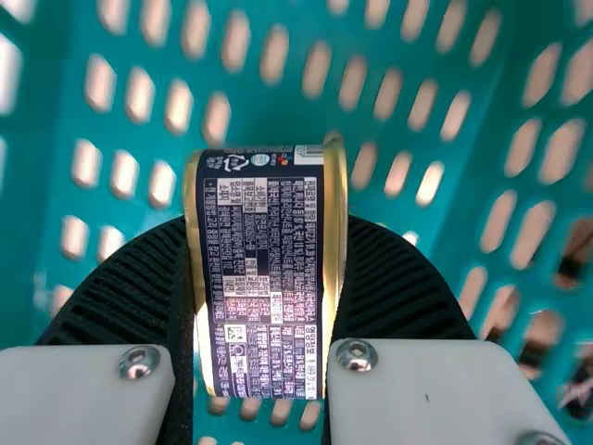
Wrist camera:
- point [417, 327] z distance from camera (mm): 81
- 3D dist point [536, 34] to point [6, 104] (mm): 220
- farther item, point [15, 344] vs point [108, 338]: point [15, 344]
